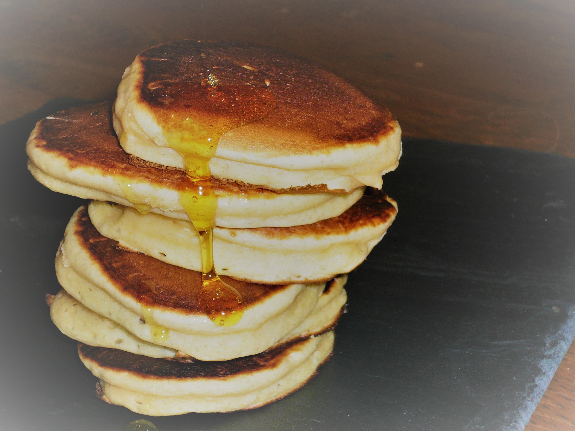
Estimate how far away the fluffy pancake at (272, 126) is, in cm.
49.8
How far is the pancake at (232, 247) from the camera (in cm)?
51.3
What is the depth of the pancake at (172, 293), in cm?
52.0
